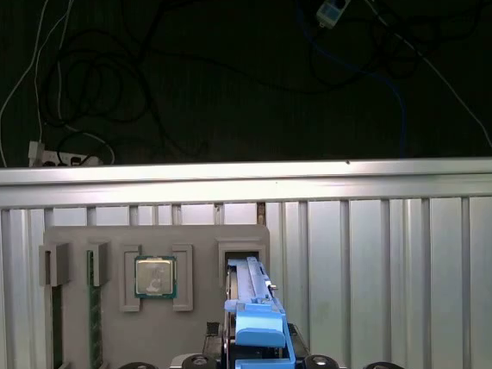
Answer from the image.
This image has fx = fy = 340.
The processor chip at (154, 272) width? 1.3 in
